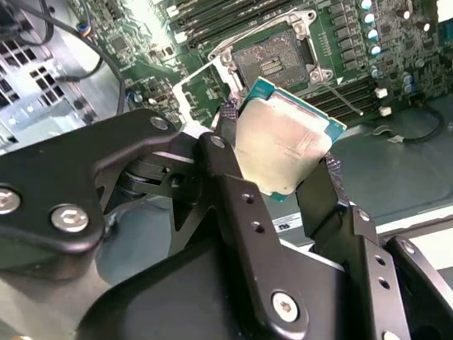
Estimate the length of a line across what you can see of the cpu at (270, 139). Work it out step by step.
Real size: about 4.2 cm
Opposite edges: (237, 120), (315, 165)
Size in the image = sqrt((315 - 237)^2 + (165 - 120)^2) = 90 px
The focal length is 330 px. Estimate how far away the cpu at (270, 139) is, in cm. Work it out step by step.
Depth = focal length * real size / size in the image = 330 * 4.2 / 90 = 15.4 cm
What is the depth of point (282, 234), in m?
0.262
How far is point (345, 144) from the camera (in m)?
0.331
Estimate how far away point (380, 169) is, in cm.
27.8
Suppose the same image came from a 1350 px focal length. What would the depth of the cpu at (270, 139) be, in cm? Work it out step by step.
Depth = focal length * real size / size in the image = 1350 * 4.2 / 90 = 63.0 cm
